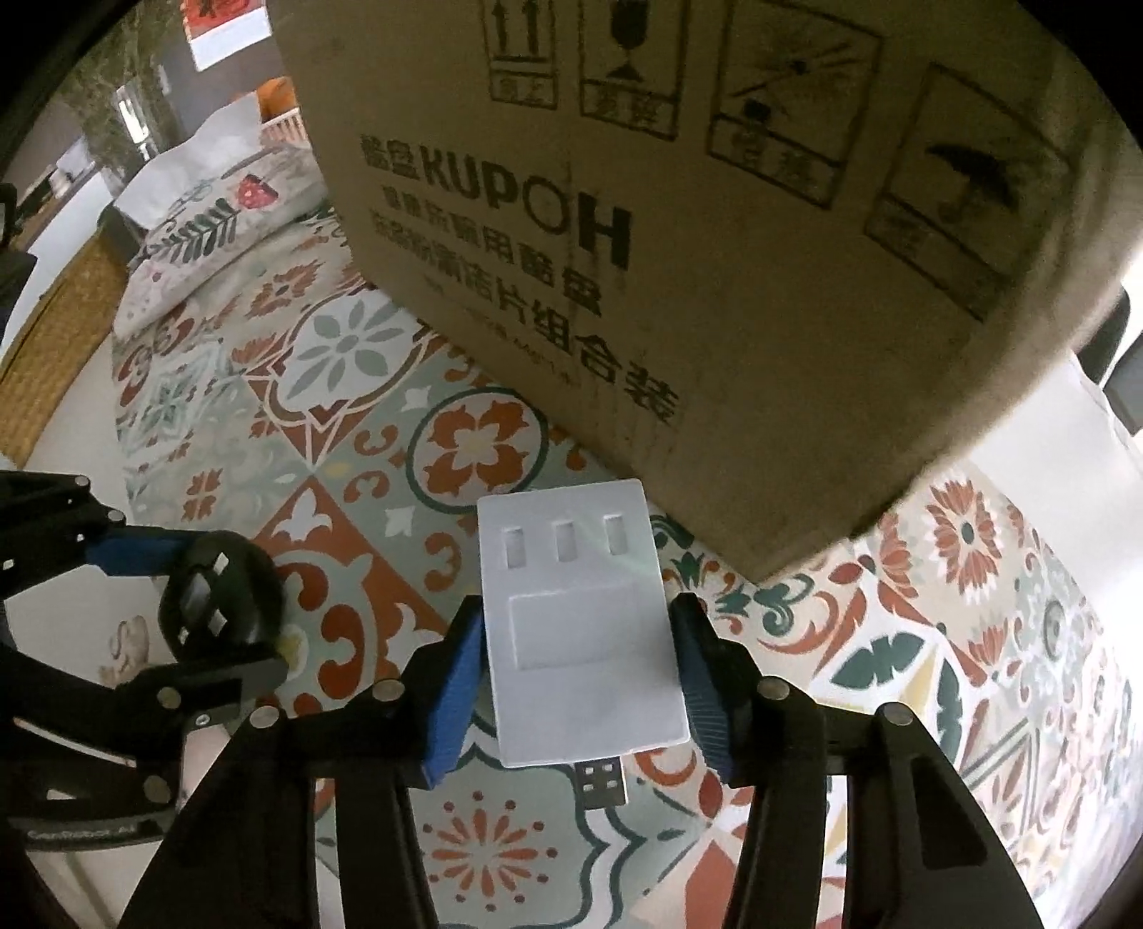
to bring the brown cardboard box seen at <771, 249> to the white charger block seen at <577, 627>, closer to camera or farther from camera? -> farther
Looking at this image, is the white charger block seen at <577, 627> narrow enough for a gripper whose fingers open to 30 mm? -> no
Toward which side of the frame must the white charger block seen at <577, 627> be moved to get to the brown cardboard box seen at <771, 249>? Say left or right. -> right
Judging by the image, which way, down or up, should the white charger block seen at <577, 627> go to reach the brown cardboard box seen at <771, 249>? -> up
